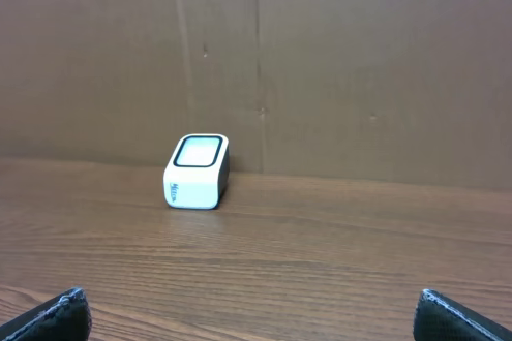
Does the TCP fall short of the white barcode scanner after 200 millimetres along its heading?
Yep.

For alignment with the white barcode scanner, what lateral step should the arm take in mm?
Left 86 millimetres.

